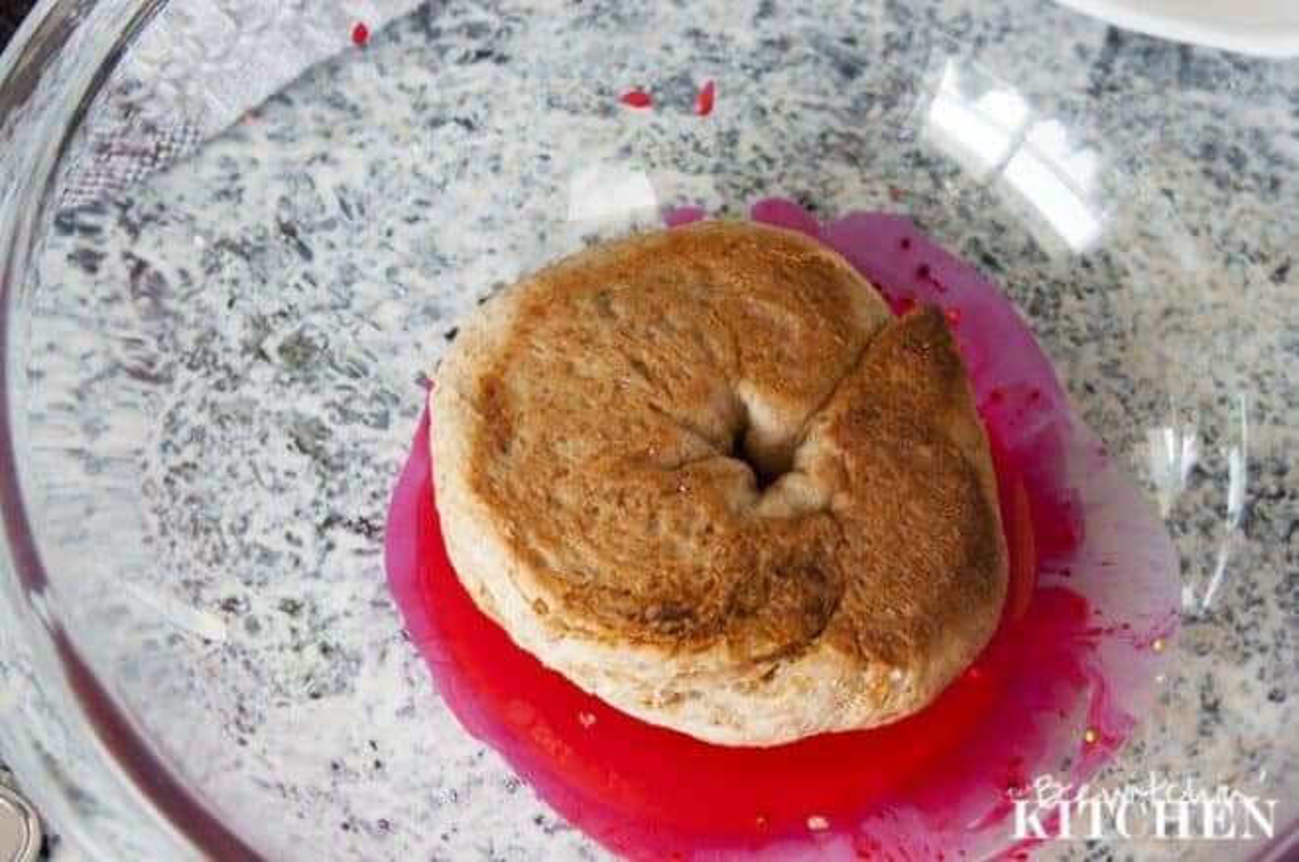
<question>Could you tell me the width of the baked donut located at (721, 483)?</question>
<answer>0.092 metres</answer>
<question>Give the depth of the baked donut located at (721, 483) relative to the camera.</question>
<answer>0.367 metres</answer>
